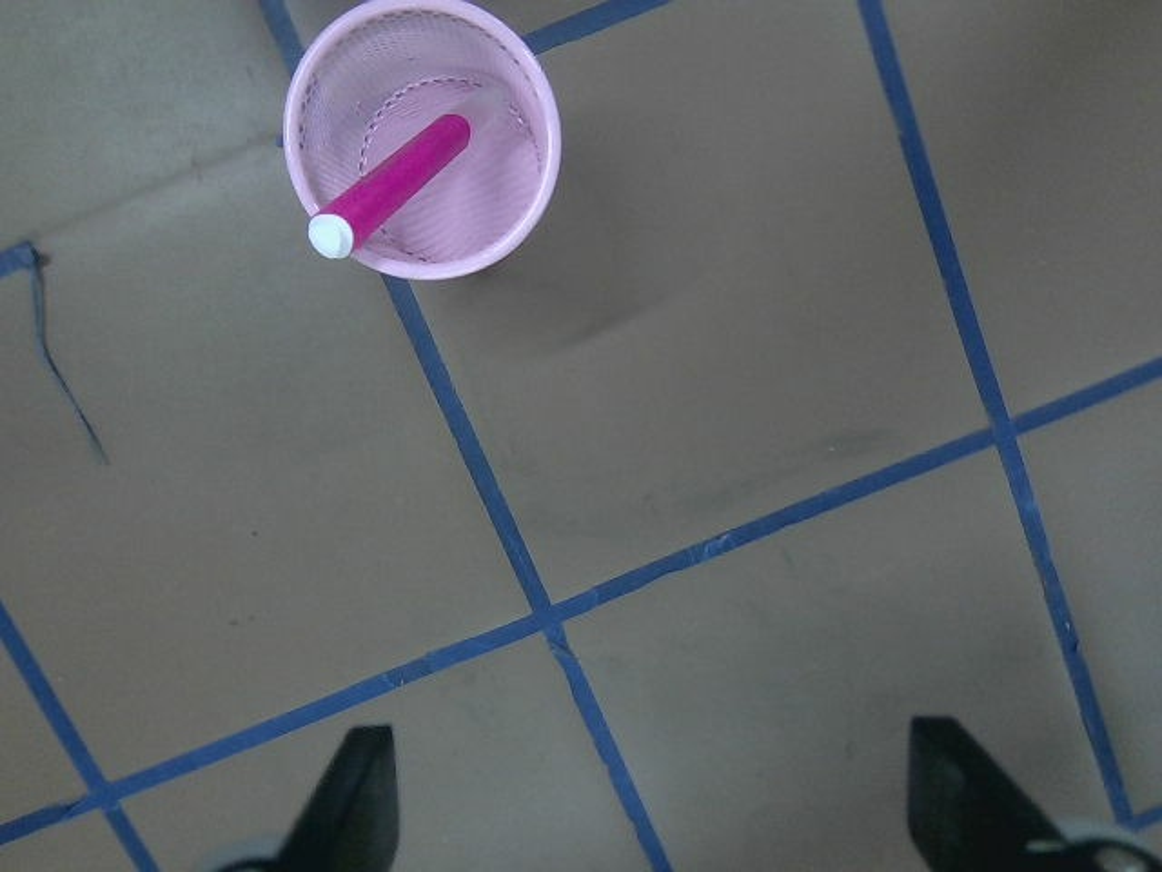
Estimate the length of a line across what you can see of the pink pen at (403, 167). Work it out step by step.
Actual size ≈ 1.5 cm
Endpoints: (392, 153), (420, 189)
Apparent size = √((420 − 392)² + (189 − 153)²) = 46 px
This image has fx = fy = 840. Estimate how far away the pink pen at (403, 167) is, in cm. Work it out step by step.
Distance = focal length × actual size / apparent size = 840 × 1.5 / 46 = 27.4 cm
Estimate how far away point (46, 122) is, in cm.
36.1
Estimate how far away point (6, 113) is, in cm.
35.9
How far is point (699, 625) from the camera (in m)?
0.419
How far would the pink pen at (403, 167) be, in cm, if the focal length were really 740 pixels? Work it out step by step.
Distance = focal length × actual size / apparent size = 740 × 1.5 / 46 = 24.1 cm
